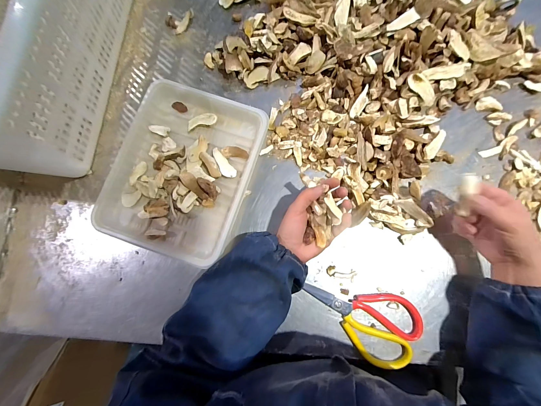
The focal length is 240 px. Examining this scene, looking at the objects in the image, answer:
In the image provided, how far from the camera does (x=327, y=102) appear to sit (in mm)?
413

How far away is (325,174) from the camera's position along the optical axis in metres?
0.399

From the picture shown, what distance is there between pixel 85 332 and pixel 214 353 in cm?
22.7

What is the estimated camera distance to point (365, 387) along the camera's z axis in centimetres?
22.5

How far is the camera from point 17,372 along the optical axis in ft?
1.897

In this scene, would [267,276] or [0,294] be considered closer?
[267,276]

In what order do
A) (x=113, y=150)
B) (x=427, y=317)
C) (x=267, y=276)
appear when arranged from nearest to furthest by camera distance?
(x=267, y=276) → (x=427, y=317) → (x=113, y=150)

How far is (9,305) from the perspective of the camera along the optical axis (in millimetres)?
384

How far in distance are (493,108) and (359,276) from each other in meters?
0.368

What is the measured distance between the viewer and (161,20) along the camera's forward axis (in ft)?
1.455

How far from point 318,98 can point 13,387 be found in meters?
0.945

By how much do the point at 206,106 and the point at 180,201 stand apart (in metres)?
0.171

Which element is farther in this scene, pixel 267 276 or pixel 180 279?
pixel 180 279

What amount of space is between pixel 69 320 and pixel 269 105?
474mm

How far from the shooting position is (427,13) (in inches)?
14.53

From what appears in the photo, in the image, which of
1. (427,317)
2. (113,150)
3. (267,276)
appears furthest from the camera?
(113,150)

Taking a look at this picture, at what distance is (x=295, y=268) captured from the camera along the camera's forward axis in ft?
1.005

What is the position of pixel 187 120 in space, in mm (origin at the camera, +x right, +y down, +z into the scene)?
(-142, -142, 409)

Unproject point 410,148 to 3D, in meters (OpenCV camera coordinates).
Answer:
(0.224, -0.087, 0.383)

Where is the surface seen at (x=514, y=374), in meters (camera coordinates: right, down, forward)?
(0.289, 0.203, 0.283)

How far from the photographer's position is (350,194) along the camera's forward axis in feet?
1.262

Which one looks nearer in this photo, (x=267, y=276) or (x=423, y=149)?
(x=267, y=276)

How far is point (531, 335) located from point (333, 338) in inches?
8.96
